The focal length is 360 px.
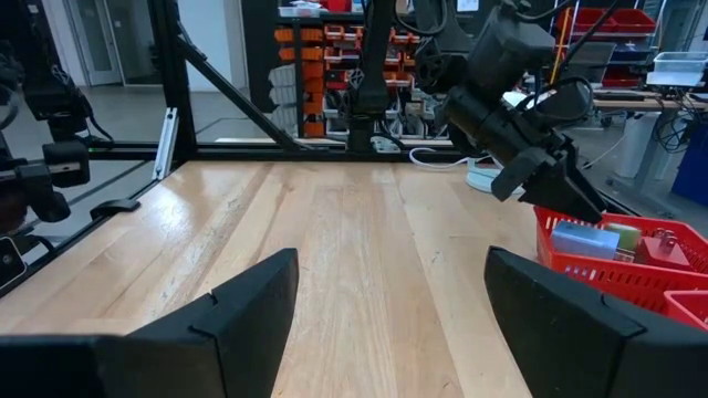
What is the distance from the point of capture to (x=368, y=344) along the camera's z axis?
0.290 m

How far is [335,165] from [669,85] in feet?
8.258

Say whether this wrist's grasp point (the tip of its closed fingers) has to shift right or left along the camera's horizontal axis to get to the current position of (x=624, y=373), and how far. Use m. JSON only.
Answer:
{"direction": "right", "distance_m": 0.032}

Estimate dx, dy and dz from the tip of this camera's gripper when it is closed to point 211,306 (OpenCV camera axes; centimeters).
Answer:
(-3.8, 0.2, -4.2)

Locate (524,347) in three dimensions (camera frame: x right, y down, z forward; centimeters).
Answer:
(4.0, 3.5, 8.4)

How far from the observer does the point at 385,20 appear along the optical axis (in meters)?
0.601

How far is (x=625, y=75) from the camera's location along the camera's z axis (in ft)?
10.645

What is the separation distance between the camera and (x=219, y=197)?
55.1 centimetres

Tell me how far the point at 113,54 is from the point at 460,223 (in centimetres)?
559.9

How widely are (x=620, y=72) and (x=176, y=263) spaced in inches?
159.96

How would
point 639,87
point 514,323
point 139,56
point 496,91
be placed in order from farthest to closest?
point 139,56, point 639,87, point 496,91, point 514,323

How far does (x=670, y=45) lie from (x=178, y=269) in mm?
4777

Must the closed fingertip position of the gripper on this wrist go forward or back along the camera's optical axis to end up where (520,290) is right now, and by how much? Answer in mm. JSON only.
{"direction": "back", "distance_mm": 24}

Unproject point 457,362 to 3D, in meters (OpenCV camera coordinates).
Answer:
(0.078, 0.126, 0.275)

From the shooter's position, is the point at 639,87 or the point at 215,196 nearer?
the point at 215,196

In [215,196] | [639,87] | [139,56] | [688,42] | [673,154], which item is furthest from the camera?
[139,56]

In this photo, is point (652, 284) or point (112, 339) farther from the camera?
point (652, 284)

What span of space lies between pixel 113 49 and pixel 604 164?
5758mm

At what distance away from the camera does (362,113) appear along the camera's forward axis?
701 millimetres

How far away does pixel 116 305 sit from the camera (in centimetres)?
32.7

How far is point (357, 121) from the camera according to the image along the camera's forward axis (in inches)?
28.12

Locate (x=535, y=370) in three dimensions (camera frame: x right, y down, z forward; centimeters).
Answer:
(4.1, 3.9, 8.0)

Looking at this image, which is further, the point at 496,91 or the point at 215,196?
the point at 215,196

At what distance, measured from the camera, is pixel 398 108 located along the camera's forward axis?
2.204m

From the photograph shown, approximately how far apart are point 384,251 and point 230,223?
209 millimetres

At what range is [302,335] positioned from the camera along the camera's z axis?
0.298 metres

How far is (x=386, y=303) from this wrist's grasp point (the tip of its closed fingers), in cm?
24.1
